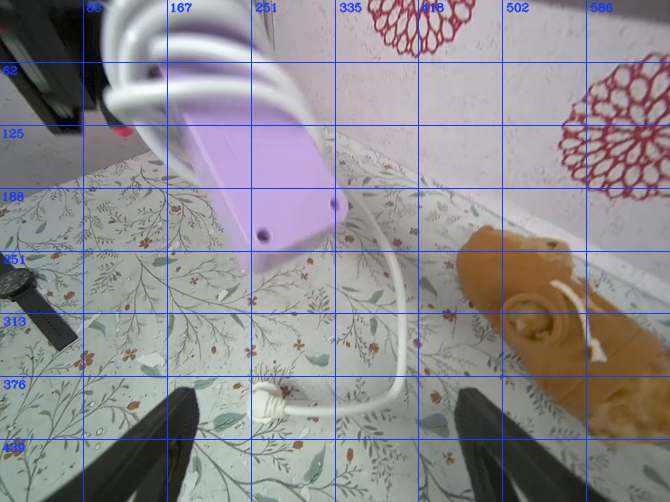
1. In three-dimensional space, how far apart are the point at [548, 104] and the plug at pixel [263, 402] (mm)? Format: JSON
{"estimate_mm": 532}
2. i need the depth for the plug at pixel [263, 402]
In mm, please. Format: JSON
{"estimate_mm": 287}
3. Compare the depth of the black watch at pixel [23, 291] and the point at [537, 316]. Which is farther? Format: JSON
{"estimate": "black watch at pixel [23, 291]"}
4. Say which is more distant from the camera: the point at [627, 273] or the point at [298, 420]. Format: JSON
{"estimate": "point at [627, 273]"}
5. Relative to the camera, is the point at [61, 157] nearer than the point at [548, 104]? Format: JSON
{"estimate": false}
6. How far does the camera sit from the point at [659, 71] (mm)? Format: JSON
{"estimate_mm": 337}
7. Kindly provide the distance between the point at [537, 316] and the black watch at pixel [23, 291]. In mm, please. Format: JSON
{"estimate_mm": 586}
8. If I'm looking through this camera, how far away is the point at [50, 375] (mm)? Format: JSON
{"estimate_mm": 289}
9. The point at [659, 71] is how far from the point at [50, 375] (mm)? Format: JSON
{"estimate_mm": 753}
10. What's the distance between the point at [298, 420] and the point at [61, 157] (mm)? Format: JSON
{"estimate_mm": 637}
